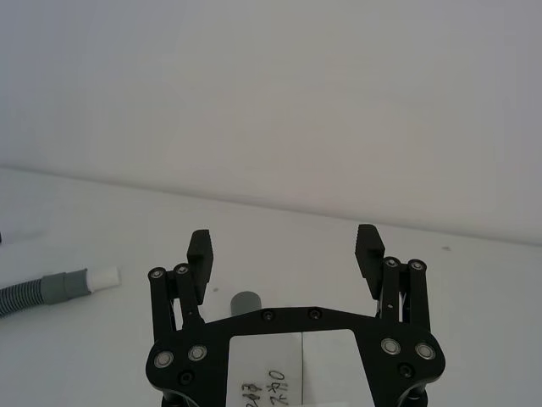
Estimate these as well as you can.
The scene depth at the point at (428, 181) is 41.4 centimetres.
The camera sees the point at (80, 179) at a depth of 52.9 centimetres.
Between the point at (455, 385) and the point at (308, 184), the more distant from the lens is the point at (308, 184).
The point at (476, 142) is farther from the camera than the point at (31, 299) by 6.7 centimetres.
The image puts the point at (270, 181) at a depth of 46.5 centimetres.
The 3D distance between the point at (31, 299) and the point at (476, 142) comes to 49.0 centimetres.
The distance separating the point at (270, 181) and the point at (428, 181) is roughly 20.3 centimetres.
